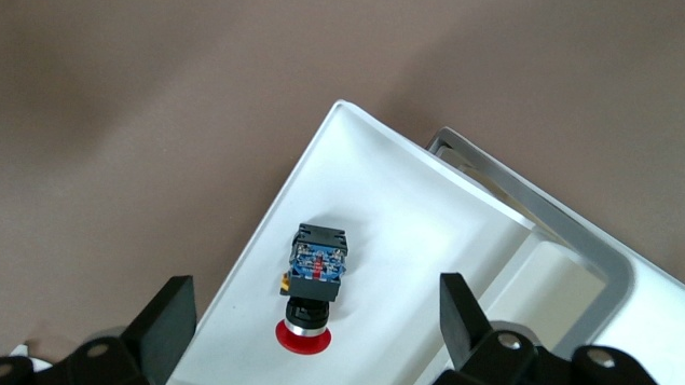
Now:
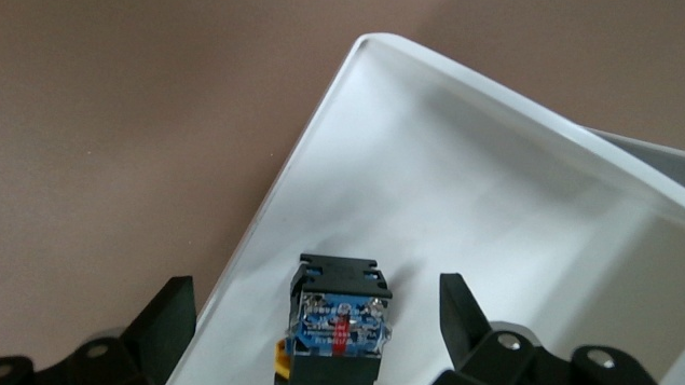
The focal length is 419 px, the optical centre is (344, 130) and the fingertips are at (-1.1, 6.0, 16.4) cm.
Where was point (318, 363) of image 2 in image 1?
[304, 283]
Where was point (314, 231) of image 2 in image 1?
[308, 211]
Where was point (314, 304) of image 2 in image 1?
[303, 249]
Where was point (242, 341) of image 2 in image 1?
[264, 273]
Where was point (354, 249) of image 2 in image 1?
[332, 223]
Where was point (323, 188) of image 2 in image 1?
[313, 188]
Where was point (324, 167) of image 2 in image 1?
[314, 176]
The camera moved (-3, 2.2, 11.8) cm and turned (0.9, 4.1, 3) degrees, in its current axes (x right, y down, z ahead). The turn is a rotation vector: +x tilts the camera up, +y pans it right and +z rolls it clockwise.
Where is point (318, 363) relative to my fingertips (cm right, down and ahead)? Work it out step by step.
In image 1: (304, 283)
Lens distortion: small
With the camera's turn undone = (304, 283) rotated by (-0.9, -4.1, -3) degrees = (282, 295)
Disparity in y = 295 - 363 = -68 px
Pixels from centre = 295 - 130 = 165 px
Depth = (focal length * move down - pixels from centre * move ahead) / disparity = (419 * 2.2 - 165 * 11.8) / (-68) = (921.8 - 1947) / (-68) = -1025.2 / (-68) = 15.1 cm
Right of the camera = (x - centre x) * depth / focal length = (318 - 344) * 15.1 / 419 = -0.9 cm
Down from the camera = (y - centre y) * depth / focal length = (363 - 130) * 15.1 / 419 = 8.4 cm
Offset = (right, down, depth) - fingertips = (-0.9, 8.4, 15.1) - (-1.1, 6.0, 16.4) = (0.2, 2.4, -1.3) cm
Between the fingers? no
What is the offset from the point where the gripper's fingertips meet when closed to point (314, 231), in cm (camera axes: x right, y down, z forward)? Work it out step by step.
In image 1: (308, 211)
Lens distortion: small
With the camera's turn undone = (308, 211) rotated by (-0.9, -4.1, -3) degrees = (282, 221)
Disparity in x = 282 - 314 = -32 px
Pixels from centre = 282 - 344 = -62 px
Depth = (focal length * move right - pixels from centre * move ahead) / disparity = (419 * (-3) - (-62) * 11.8) / (-32) = (-1257 - (-731.6)) / (-32) = -525.4 / (-32) = 16.4 cm
Right of the camera = (x - centre x) * depth / focal length = (314 - 344) * 16.4 / 419 = -1.2 cm
Down from the camera = (y - centre y) * depth / focal length = (231 - 130) * 16.4 / 419 = 4.0 cm
Offset = (right, down, depth) - fingertips = (-1.2, 4.0, 16.4) - (-1.1, 6.0, 16.4) = (-0.1, -2.0, 0.0) cm
Between the fingers? no
